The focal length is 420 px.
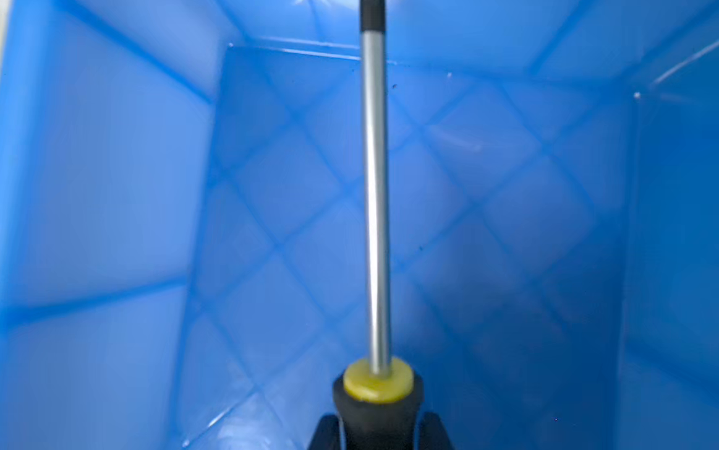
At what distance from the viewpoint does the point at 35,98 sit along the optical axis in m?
0.07

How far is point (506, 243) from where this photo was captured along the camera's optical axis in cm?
11.7

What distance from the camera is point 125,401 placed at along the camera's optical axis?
10.6cm

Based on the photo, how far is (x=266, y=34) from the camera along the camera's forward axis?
0.12 metres

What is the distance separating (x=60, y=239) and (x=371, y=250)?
0.06 m

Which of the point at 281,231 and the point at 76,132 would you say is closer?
the point at 76,132

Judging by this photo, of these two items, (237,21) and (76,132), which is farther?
(237,21)

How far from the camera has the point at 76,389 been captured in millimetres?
88

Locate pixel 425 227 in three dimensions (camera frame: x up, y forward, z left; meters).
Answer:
(0.000, 0.119, -0.019)

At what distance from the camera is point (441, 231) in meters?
0.12

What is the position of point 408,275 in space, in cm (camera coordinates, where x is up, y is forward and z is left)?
(-1.3, 12.0, -1.4)

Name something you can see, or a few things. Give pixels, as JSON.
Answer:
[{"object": "screwdriver", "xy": [374, 194]}]

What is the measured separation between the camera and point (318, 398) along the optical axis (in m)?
0.12

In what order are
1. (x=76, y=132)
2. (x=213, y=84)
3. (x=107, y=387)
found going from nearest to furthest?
(x=76, y=132) → (x=107, y=387) → (x=213, y=84)

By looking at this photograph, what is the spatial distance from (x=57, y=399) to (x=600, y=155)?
0.14 meters

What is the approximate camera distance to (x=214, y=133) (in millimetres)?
123

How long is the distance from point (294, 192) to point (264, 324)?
0.04 meters

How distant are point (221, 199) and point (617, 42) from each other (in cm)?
11.0
